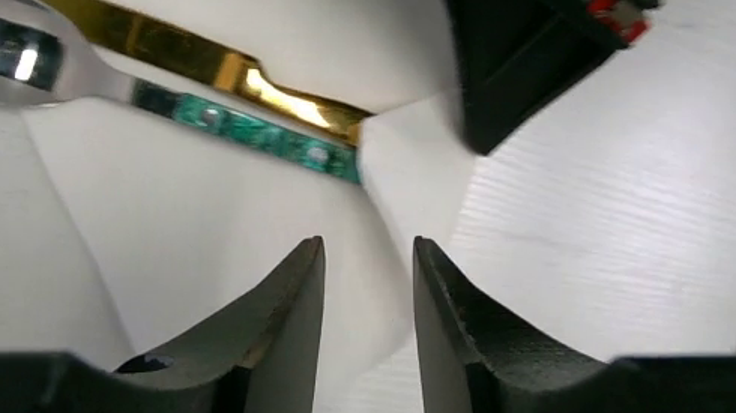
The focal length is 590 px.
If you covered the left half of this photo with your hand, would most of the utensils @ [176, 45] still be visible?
No.
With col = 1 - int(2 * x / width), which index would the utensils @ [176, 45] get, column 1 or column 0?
Column 1.
